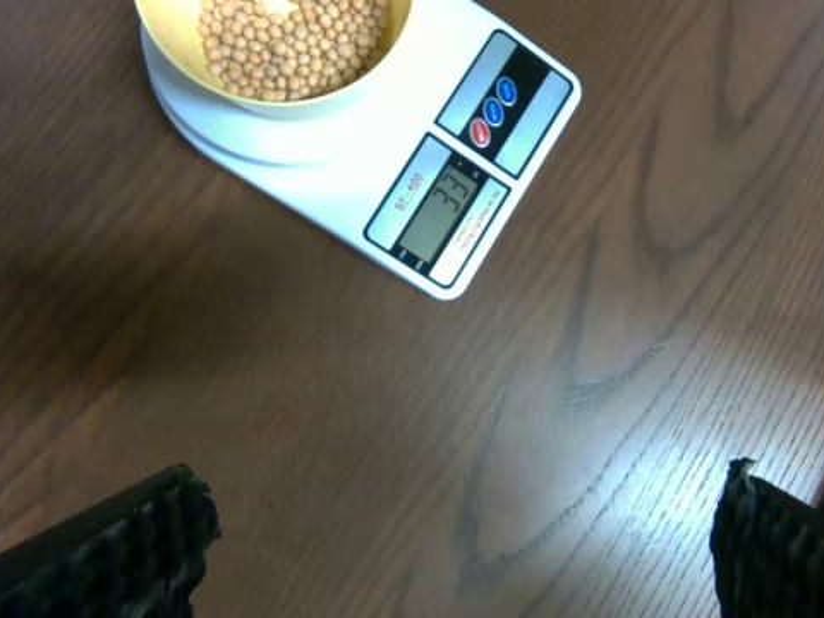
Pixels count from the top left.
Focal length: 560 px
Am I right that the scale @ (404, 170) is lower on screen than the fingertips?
No.
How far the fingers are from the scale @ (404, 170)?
23.2 centimetres.
